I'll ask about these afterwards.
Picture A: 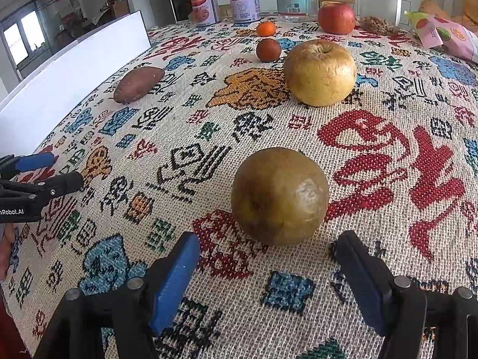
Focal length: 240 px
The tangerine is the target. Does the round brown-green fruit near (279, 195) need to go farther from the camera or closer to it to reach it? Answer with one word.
farther
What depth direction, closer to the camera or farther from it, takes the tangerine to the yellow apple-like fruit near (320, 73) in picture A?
closer
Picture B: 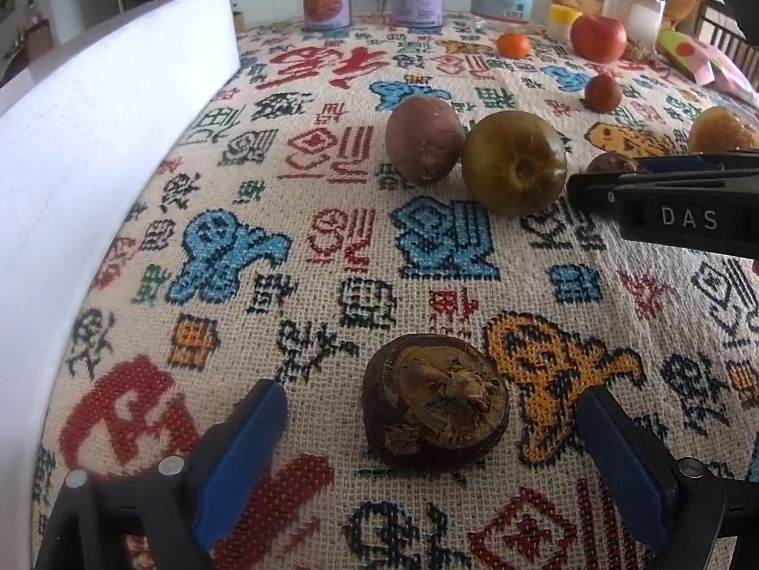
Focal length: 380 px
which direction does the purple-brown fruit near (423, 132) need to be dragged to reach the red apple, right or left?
right
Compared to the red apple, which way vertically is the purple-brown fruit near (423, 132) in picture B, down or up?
down
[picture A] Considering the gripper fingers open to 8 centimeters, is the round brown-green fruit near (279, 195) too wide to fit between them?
no
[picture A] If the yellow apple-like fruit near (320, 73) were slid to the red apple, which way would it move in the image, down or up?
up
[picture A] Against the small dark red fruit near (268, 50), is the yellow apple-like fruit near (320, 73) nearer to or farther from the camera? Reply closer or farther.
closer
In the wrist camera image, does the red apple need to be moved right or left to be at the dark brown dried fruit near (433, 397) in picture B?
left
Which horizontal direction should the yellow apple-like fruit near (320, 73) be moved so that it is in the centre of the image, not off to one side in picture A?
left
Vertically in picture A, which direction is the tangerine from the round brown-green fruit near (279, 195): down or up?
up
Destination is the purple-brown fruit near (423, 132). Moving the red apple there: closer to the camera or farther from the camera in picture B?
closer
